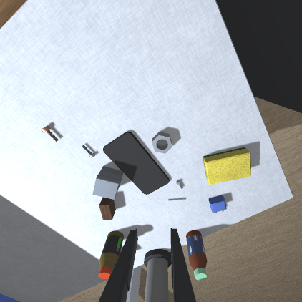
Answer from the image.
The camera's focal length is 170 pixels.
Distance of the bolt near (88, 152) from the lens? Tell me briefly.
Approximately 15 inches.
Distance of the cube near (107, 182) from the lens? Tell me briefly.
Approximately 14 inches.
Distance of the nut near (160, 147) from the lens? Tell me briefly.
Approximately 14 inches.
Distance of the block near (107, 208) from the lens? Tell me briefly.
Approximately 17 inches.
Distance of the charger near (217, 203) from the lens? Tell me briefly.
Approximately 16 inches.
